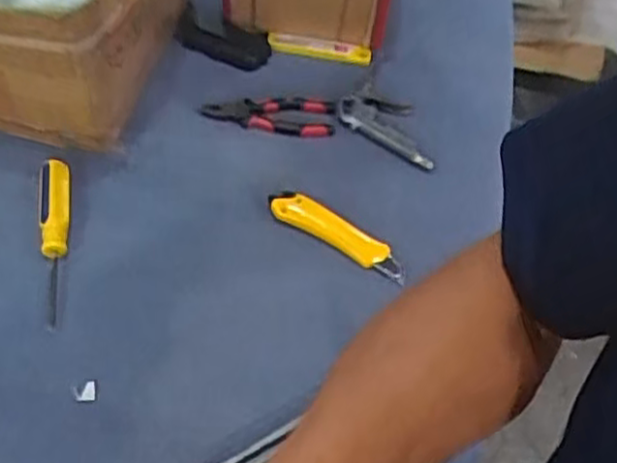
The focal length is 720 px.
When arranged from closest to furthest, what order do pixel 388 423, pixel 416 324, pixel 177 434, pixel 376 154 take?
pixel 388 423, pixel 416 324, pixel 177 434, pixel 376 154

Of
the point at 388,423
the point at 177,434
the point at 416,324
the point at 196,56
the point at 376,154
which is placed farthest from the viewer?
the point at 196,56

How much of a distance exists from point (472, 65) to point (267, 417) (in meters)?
0.59

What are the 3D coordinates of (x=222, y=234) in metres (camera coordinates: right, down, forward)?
(-0.090, 0.004, 0.751)

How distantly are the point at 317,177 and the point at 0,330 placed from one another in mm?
353

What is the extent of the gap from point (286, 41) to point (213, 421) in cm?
47.0

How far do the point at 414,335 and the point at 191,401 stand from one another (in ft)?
1.15

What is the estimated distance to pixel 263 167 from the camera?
31.31 inches

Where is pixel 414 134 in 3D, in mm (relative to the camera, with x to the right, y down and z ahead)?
(120, -111, 832)

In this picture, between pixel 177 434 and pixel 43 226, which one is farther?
pixel 43 226

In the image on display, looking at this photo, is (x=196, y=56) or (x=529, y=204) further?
(x=196, y=56)

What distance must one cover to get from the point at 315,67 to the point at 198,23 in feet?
0.50

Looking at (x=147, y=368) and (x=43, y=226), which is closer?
(x=147, y=368)

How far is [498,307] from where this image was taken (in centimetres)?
36.2

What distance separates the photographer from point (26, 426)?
62.0cm

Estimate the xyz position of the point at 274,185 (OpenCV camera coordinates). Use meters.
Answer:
(-0.036, -0.049, 0.778)

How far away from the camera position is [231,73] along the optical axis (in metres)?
0.87

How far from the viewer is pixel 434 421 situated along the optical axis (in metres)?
0.33

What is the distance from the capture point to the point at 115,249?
741 mm

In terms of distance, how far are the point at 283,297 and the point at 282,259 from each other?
44 mm

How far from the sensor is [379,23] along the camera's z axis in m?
0.89

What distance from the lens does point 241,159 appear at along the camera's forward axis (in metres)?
0.81

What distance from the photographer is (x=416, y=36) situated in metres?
0.95
